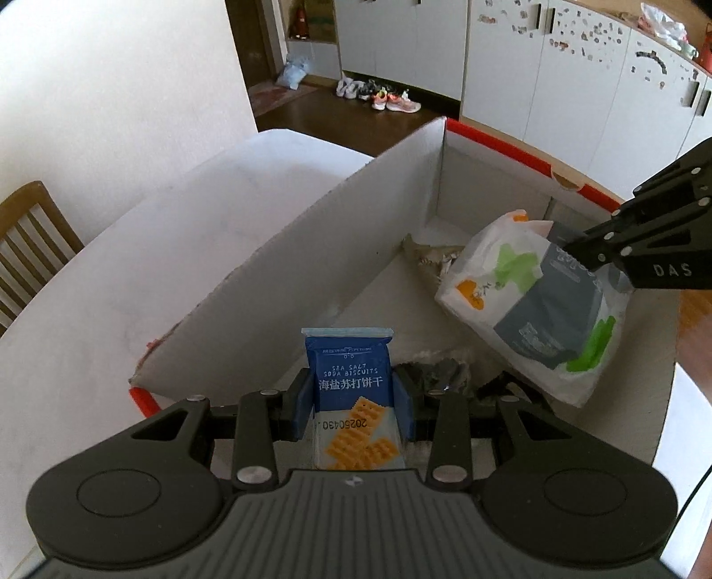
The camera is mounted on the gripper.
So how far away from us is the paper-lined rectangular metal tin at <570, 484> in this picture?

Not in this picture

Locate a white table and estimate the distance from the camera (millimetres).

<133, 267>, 322 mm

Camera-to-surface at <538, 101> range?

~1259 mm

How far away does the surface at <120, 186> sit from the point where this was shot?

~810 mm

